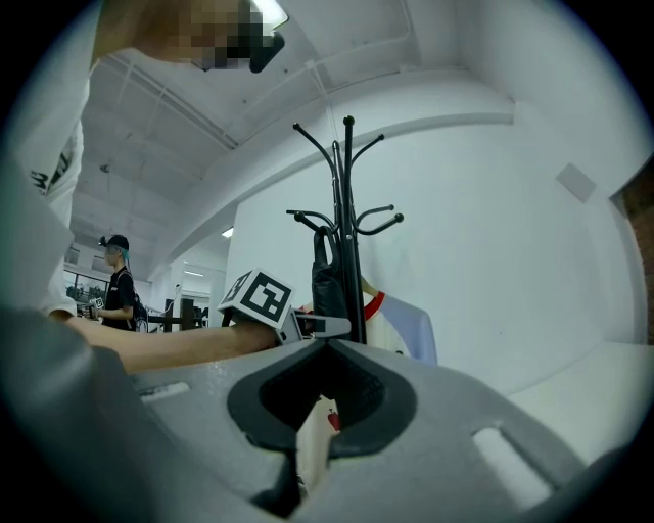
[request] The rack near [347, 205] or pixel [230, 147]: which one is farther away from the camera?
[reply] pixel [230, 147]
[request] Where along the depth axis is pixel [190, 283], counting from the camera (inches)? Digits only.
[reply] 119.2
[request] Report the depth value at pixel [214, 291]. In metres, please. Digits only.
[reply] 2.766
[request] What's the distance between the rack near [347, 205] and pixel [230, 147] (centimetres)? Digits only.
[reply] 280.1
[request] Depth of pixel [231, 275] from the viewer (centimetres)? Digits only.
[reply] 110.3
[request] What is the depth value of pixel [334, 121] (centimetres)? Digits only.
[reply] 104.5
